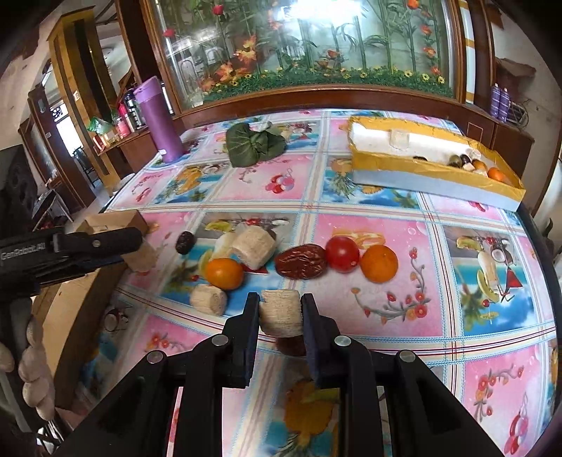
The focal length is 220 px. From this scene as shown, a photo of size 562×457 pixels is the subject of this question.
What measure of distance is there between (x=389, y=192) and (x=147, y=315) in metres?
0.313

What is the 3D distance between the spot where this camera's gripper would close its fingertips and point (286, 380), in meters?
0.061

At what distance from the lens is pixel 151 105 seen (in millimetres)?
349

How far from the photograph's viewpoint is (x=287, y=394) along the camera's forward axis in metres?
0.123

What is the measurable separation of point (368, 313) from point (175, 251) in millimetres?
218

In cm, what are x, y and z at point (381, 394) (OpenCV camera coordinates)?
(7.2, 10.5, 10.8)

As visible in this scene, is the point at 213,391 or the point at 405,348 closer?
the point at 213,391

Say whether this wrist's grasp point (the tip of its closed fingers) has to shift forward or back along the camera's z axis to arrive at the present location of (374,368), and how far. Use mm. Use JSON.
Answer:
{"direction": "back", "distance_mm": 66}

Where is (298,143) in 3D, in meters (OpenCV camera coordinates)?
(0.038, -0.186, 0.374)

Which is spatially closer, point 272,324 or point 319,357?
point 319,357

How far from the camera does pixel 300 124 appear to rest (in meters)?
0.418

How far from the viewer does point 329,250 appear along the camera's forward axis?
174 mm

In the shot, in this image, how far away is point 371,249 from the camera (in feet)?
0.537

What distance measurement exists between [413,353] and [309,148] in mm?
354

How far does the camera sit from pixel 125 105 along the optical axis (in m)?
1.201

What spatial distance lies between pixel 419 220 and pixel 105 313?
38.6 cm

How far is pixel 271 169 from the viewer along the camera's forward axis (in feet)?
1.049

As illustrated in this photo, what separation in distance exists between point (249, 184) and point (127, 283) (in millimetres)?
215

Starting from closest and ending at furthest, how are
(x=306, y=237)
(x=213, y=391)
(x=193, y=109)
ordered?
1. (x=213, y=391)
2. (x=306, y=237)
3. (x=193, y=109)

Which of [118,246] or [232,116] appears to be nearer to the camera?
[118,246]

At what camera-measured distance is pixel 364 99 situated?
898 millimetres

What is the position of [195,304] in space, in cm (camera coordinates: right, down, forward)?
(-6.8, 5.1, 16.4)

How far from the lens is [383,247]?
0.528 ft

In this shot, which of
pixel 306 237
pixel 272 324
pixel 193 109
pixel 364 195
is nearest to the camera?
pixel 272 324

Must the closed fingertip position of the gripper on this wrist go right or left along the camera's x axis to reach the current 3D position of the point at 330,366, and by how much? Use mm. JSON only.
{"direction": "right", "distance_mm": 18}

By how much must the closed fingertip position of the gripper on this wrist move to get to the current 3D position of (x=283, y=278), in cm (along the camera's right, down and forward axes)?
(0.4, -0.5, 6.0)

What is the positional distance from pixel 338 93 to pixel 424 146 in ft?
2.865
